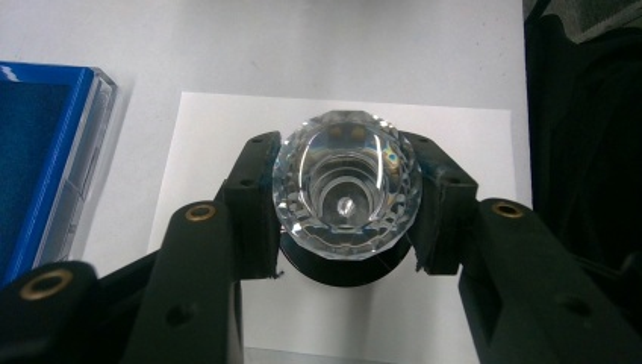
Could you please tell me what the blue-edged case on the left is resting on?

A pale tabletop

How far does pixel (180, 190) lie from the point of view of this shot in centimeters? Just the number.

14.0

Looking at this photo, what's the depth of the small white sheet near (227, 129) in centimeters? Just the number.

14.7

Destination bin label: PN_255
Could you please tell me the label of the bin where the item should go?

PN_255

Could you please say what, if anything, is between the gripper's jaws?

The gripper's jaws are holding a clear, faceted, glass-like object.

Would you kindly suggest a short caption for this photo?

Robot gripper with a faceted clear object

